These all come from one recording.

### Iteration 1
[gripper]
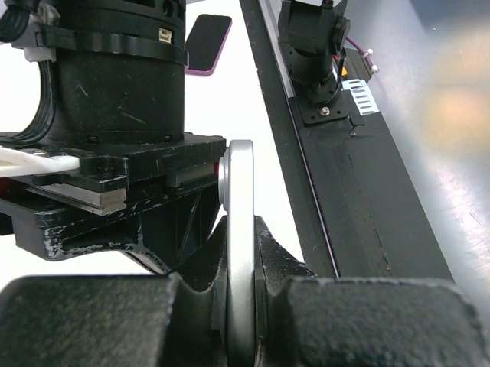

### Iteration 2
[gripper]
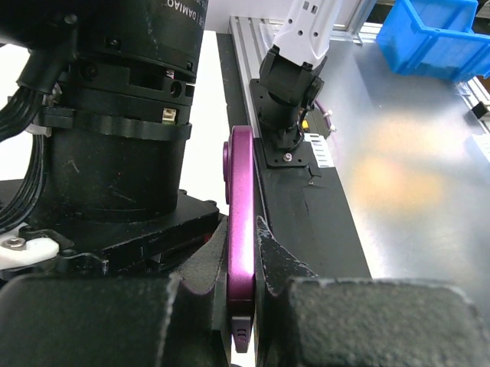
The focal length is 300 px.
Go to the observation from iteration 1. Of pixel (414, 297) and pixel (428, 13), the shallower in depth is pixel (414, 297).
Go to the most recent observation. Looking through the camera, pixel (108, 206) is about 11 cm away.
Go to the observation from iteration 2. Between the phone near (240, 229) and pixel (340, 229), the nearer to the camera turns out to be the phone near (240, 229).
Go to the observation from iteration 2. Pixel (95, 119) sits 10 cm from the camera.
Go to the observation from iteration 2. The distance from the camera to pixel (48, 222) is 10 cm.
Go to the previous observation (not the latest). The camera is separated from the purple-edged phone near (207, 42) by 55 cm.
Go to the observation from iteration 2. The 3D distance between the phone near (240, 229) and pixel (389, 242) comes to 42 cm.
